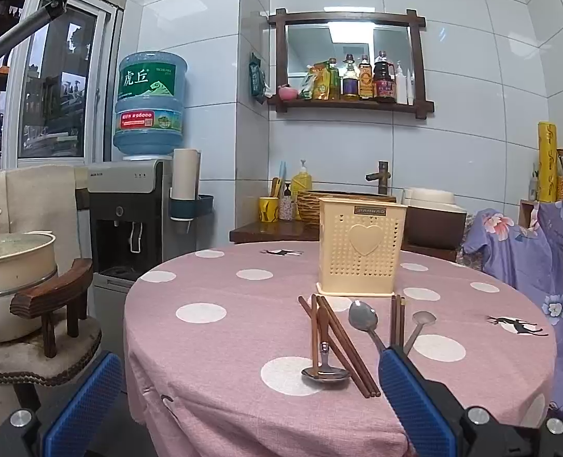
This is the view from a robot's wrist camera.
- camera to the surface at [103, 158] distance pls
- 1114 mm
- Does the surface at [38, 91] lie farther from the camera than the surface at [13, 221]?
- yep
- Which is more close to camera, the surface at [135, 49] or the surface at [443, 326]?
- the surface at [443, 326]
- What is the range offset of the surface at [71, 168] behind the surface at [1, 364]?
- 591 mm
